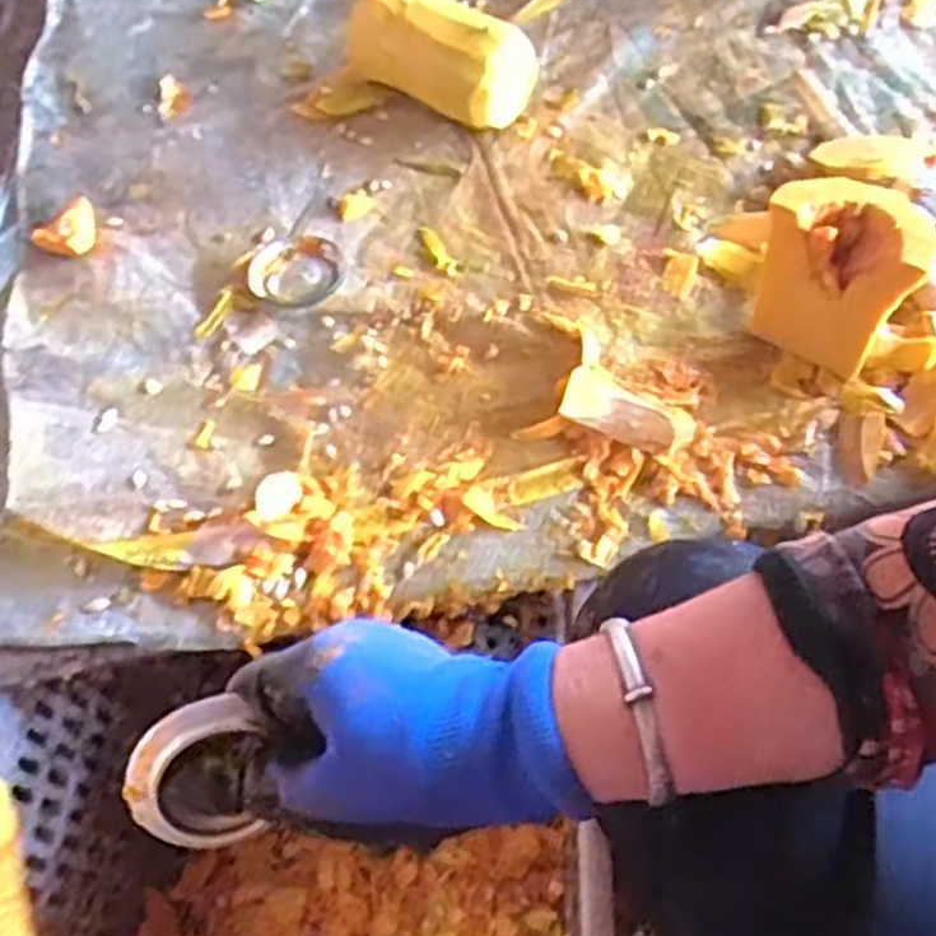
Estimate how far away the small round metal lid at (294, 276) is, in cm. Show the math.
Edges: (245, 273), (342, 273)
True size ≈ 6.8 cm
Apparent size = 342 − 245 = 97 px
Focal length ≈ 920 px
Distance from the camera = focal length × true size / apparent size = 920 × 6.8 / 97 = 64.5 cm
